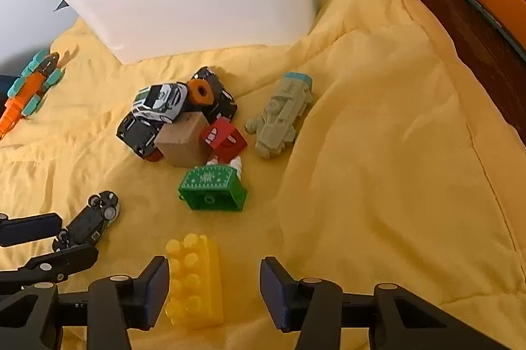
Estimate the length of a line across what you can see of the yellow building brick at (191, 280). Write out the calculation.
Actual span ≈ 5.2 cm
Edge pixels: (189, 233), (195, 329)
Span in pixels = √((195 - 189)² + (329 - 233)²) = 96 px
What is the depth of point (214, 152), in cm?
24.3
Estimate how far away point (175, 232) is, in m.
0.221
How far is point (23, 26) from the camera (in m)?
0.822
